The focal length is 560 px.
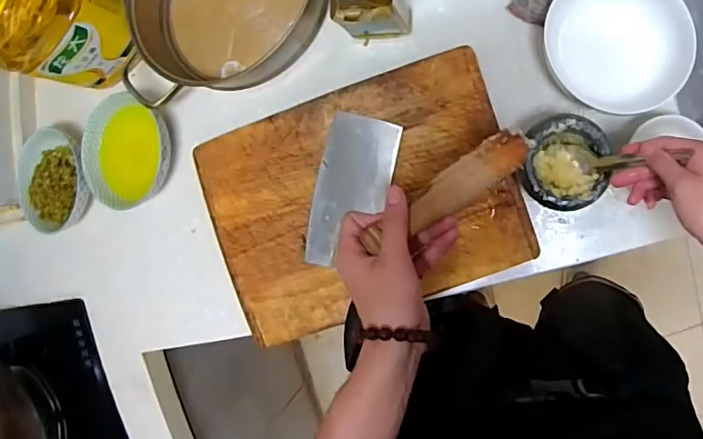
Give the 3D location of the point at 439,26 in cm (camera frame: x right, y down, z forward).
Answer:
(10.4, -24.3, 67.4)

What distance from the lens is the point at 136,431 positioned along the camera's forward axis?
842 millimetres

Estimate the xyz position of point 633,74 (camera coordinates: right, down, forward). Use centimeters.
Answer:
(30.7, -16.2, 54.7)

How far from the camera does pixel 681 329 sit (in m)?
1.316

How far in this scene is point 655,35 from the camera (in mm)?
526

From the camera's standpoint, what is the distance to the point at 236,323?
749mm

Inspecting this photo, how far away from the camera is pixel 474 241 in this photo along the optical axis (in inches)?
25.96

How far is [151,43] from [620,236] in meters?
0.673

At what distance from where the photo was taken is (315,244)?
26.98 inches

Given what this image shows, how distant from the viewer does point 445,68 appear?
2.117ft

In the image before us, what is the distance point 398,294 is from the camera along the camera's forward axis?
435 millimetres

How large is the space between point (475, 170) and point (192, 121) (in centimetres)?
44.1

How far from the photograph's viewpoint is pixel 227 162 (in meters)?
0.721

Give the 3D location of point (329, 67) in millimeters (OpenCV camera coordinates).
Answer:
(-33, -188, 693)
